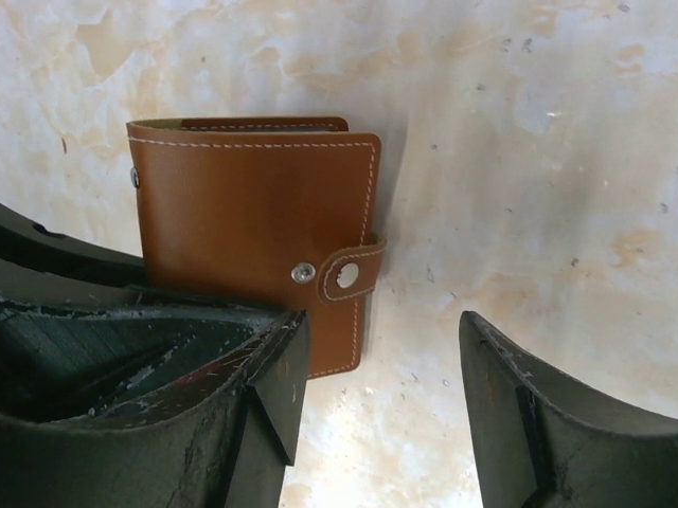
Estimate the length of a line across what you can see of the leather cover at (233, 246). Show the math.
Physical size: about 8.3 cm
Edge pixels: (142, 248), (385, 245)
Size in pixels = sqrt((385 - 142)^2 + (248 - 245)^2) = 243 px
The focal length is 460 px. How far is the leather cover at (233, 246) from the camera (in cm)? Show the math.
Distance from the camera = focal length * physical size / size in pixels = 460 * 8.3 / 243 = 15.7 cm
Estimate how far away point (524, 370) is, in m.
0.094
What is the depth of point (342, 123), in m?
0.170
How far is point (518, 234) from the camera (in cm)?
16.3
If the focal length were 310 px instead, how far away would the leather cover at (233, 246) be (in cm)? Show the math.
Distance from the camera = focal length * physical size / size in pixels = 310 * 8.3 / 243 = 10.6 cm
